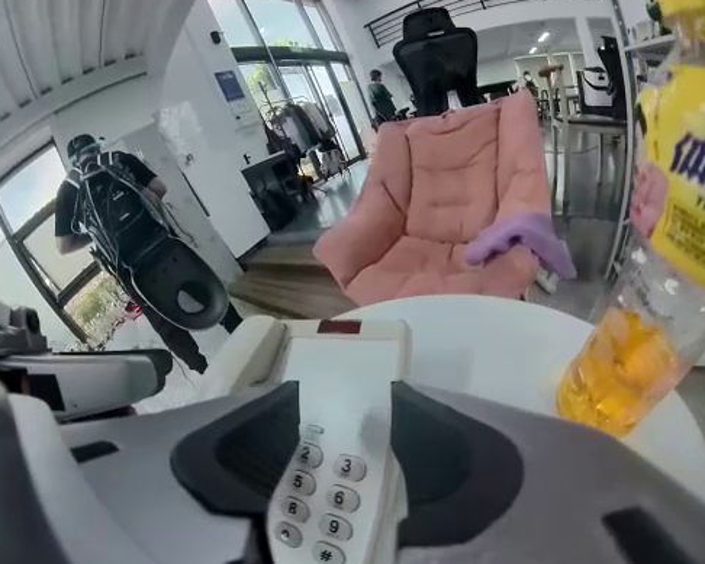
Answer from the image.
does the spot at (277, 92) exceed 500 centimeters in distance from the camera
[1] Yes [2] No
2

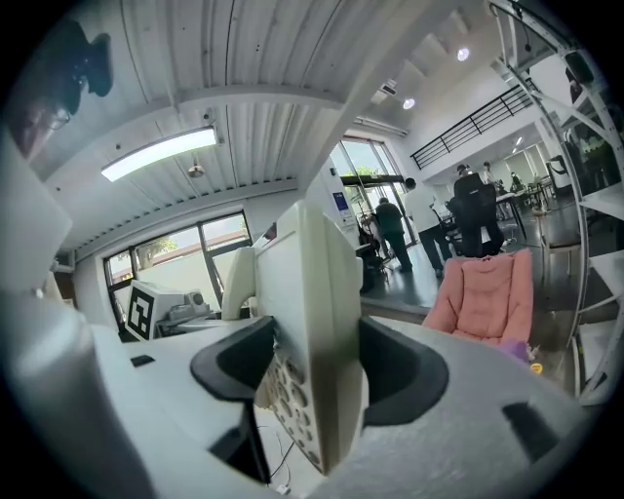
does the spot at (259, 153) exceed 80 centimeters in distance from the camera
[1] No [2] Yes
2

